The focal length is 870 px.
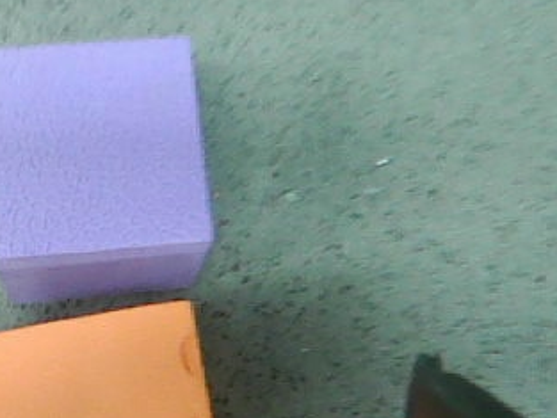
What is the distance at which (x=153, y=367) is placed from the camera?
0.732ft

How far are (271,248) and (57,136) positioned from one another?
93mm

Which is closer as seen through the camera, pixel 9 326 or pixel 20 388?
pixel 20 388

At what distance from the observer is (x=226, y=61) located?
31.6 centimetres

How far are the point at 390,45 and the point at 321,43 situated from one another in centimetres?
2.6

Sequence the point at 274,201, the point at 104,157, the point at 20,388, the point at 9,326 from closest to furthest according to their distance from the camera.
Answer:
the point at 20,388 → the point at 104,157 → the point at 9,326 → the point at 274,201

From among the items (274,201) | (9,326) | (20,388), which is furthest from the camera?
(274,201)

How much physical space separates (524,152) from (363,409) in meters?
0.111

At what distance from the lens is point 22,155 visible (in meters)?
0.232

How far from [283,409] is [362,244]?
0.208 ft

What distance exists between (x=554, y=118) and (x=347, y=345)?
0.116m

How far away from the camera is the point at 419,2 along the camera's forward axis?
0.339 meters

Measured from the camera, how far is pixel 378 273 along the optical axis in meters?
0.305

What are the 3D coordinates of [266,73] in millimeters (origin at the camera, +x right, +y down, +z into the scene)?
(-5, -49, 318)

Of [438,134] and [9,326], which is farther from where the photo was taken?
[438,134]

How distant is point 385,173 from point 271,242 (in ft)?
0.160

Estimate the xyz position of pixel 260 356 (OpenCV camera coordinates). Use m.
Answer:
(-0.006, 0.049, 0.288)

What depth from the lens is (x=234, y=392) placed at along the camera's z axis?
283 millimetres

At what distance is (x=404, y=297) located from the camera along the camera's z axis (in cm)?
30.4

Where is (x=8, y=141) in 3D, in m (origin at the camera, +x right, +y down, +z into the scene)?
(-0.074, -0.019, 0.232)

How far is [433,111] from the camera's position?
32.7 centimetres

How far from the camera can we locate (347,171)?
0.313 metres
